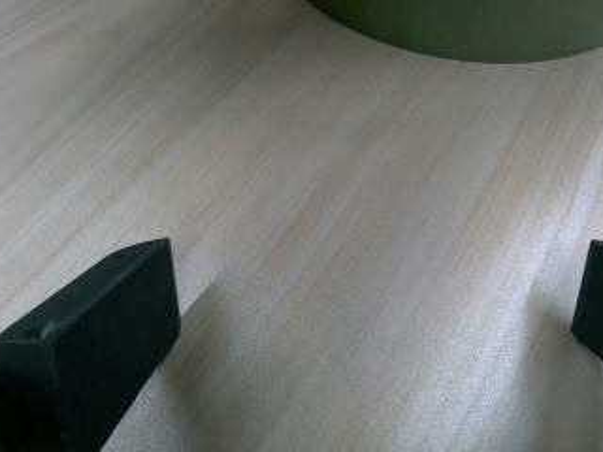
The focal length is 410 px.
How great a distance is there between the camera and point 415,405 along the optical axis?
0.087 meters

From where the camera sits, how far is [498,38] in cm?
12.1

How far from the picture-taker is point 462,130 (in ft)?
0.390

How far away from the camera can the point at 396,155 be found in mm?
117

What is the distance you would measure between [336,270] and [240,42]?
9.0 centimetres

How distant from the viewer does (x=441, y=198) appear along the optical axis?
0.109m

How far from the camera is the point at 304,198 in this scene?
0.113m

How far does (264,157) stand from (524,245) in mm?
75

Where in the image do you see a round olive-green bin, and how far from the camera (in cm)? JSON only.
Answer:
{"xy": [475, 25], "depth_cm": 11.8}

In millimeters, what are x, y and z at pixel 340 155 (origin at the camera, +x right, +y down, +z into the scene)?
(11, -20, 118)

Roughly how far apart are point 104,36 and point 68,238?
7.8cm

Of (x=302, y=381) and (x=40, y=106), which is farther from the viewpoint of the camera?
(x=40, y=106)

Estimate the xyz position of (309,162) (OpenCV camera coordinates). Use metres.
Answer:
(0.003, -0.018, 0.118)

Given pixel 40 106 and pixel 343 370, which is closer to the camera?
pixel 343 370

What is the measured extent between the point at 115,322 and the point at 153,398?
1.39 inches

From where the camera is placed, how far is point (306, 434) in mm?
87

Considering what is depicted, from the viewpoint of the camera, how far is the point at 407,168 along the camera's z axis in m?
0.114

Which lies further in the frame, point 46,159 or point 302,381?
point 46,159
